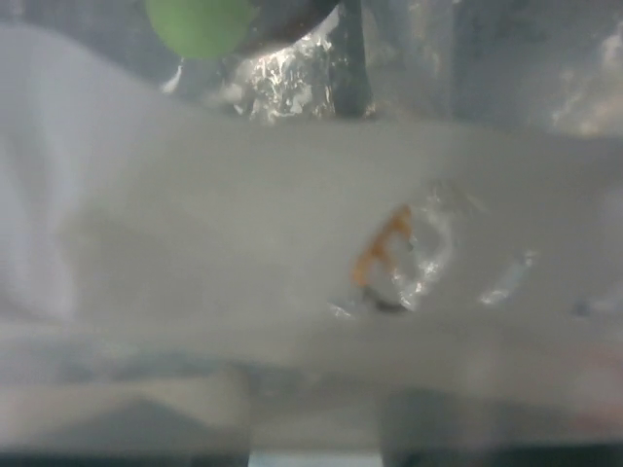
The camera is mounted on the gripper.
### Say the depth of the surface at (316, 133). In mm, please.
153 mm.

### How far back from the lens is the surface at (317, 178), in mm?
150 mm.

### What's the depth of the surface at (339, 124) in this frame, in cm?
15.0 cm.

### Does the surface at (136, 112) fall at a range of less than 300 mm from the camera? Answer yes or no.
Yes.

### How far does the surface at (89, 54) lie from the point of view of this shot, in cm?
16.1 cm.

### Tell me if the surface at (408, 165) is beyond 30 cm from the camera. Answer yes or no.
No.

